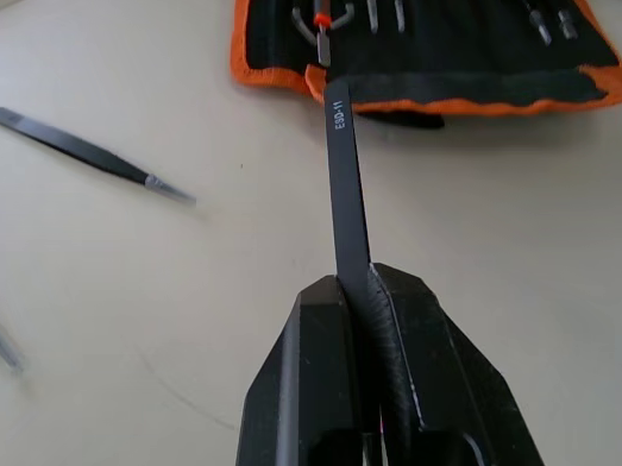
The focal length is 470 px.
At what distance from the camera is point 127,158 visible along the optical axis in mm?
213

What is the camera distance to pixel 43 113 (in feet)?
0.74

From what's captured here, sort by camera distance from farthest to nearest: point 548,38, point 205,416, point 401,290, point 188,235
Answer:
point 548,38
point 188,235
point 205,416
point 401,290

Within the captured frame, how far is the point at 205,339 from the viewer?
0.560 feet

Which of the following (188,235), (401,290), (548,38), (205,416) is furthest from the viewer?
(548,38)

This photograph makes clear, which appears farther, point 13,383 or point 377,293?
point 13,383

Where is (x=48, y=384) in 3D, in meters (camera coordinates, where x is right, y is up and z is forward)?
(-0.091, -0.053, 0.160)

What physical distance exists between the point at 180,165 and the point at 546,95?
0.17m

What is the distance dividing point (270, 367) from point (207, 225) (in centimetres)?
13.4

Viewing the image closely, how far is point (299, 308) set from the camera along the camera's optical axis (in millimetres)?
78

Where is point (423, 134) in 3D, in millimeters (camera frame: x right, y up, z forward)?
(54, 47, 224)

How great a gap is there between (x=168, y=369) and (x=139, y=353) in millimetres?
12

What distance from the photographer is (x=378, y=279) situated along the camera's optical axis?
84 millimetres

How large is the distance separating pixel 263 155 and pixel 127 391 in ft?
0.38

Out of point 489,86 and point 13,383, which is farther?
point 489,86

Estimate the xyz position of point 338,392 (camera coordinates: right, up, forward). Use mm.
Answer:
(4, -21, 62)

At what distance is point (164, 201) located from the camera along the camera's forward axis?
0.662 ft

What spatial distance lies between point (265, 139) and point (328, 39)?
7.5 cm

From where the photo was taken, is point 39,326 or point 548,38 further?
point 548,38

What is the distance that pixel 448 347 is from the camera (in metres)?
0.07

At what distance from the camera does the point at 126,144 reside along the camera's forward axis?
218 millimetres

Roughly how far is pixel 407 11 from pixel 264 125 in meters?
0.12

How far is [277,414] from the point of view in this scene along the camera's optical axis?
61mm
